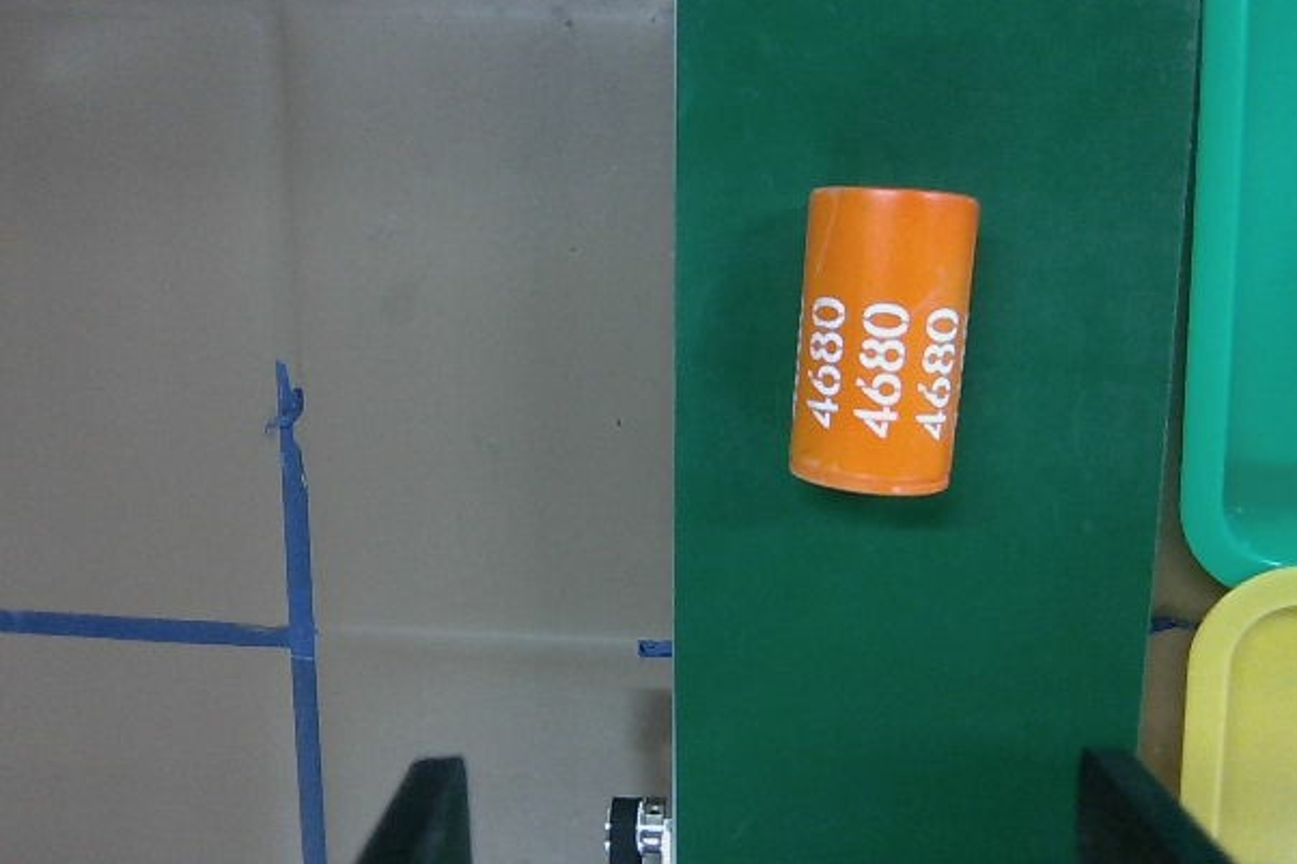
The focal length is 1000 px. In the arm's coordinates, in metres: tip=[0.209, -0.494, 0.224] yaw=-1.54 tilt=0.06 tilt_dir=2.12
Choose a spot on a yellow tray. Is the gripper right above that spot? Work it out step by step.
Yellow tray: pixel (1280, 737)
Going straight down, the gripper lands at: (760, 544)
Offset right in the picture ≈ 0.199 m
Offset up in the picture ≈ -0.096 m
Picture right, in the arm's axes = (cos(yaw), sin(yaw)) = (cos(-1.54), sin(-1.54)) = (0.031, -1.000)
Picture up, in the arm's axes = (-sin(yaw), cos(yaw)) = (1.000, 0.031)
Move = offset right × picture right + offset up × picture up = 0.199 × (0.031, -1.000) + (-0.096) × (1.000, 0.031) = (-0.090, -0.202) m
Target = tip + move = (0.209, -0.494) + (-0.090, -0.202) = (0.119, -0.696) m
Length of the move = √((-0.090)² + (-0.202)²) = 0.221 m
Lined up (within 0.02 m)? 0.221 ≥ 0.02, so no
